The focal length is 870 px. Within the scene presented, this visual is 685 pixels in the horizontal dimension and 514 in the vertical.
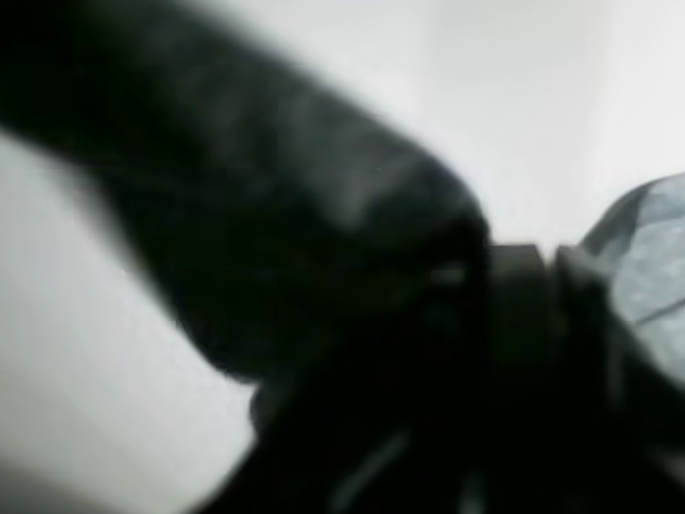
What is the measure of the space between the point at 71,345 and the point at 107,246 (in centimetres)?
2.6

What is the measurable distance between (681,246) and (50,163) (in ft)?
0.908

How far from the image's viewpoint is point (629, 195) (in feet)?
1.253

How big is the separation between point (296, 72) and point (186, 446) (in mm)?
116

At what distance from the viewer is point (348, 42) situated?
11.44 inches

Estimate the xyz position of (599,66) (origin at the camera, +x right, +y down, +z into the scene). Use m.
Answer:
(0.112, -0.083, 0.373)

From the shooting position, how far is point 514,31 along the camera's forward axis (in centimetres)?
34.1

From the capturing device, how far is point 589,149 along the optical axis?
1.204ft

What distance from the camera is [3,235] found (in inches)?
8.74

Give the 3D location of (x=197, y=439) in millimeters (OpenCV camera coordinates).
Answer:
(-38, 50, 244)

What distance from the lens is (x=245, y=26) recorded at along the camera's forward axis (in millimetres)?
266

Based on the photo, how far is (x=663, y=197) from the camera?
1.262 feet

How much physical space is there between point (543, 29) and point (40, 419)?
0.782 feet

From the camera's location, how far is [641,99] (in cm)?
39.4

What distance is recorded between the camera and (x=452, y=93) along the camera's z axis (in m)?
0.318

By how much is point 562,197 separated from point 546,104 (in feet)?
0.124

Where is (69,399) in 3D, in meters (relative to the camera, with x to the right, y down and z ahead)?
(-0.066, 0.036, 0.229)

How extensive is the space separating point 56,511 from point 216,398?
1.90 inches
